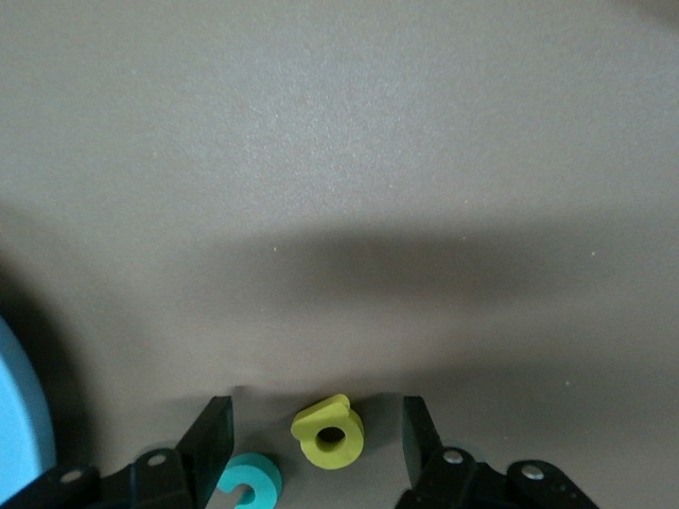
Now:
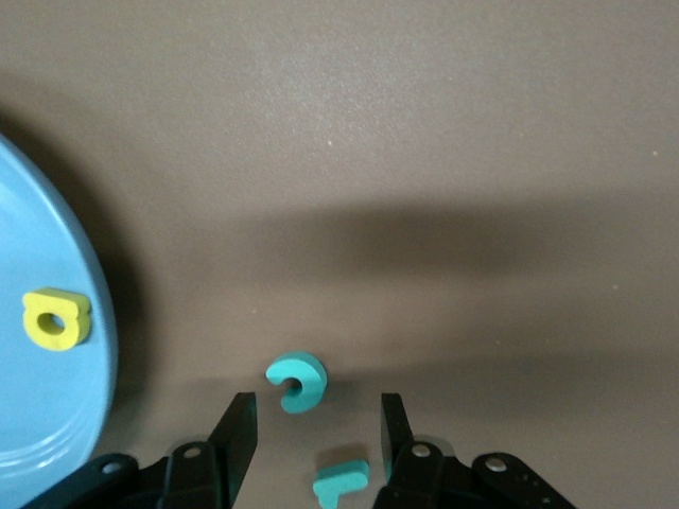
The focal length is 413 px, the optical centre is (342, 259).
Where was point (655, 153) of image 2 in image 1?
[592, 254]
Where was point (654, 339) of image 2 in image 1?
[610, 434]
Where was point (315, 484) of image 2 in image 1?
out of view
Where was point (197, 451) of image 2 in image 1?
on the gripper
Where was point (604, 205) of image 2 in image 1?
[549, 304]
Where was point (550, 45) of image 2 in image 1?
[484, 155]
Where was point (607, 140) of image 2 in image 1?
[546, 242]
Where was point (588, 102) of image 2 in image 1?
[525, 207]
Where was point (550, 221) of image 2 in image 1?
[497, 320]
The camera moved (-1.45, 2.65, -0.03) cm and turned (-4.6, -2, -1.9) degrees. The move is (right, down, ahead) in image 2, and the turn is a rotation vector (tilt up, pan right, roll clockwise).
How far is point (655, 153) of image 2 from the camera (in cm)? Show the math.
Same point in image 1: (592, 254)
Lens distortion: small
Without the rotation = (592, 254) rotated by (4.6, 2, 1.9) degrees = (614, 229)
Disparity in y = 229 − 153 = 76 px
Pixels from centre = 229 − 259 = -30 px
Depth = (focal length × move down − pixels from centre × move ahead) ÷ disparity = (413 × 2.65 − (-30) × (-0.03)) ÷ 76 = (1094.45 − 0.9) ÷ 76 = 1093.55 ÷ 76 = 14.4 cm
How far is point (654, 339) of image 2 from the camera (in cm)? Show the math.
Same point in image 1: (610, 434)
Lens distortion: small
Without the rotation = (610, 434) rotated by (4.6, 2, 1.9) degrees = (617, 408)
Disparity in y = 408 − 339 = 69 px
Pixels from centre = 408 − 259 = 149 px
Depth = (focal length × move down − pixels from centre × move ahead) ÷ disparity = (413 × 2.65 − 149 × (-0.03)) ÷ 69 = (1094.45 − (-4.47)) ÷ 69 = 1098.92 ÷ 69 = 15.9 cm
